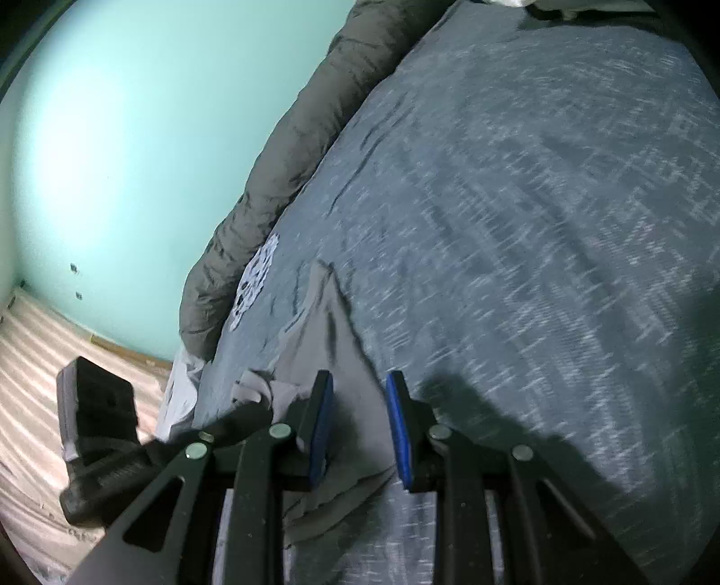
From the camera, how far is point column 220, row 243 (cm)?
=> Estimated at 91.4 cm.
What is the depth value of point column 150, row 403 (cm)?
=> It's 152.4 cm away.
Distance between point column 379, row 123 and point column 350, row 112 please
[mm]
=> Looks like 274 mm.
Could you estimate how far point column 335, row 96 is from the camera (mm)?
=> The depth is 558 mm.
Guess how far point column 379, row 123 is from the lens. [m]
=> Close to 0.398 m.
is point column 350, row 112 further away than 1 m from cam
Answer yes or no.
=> No.
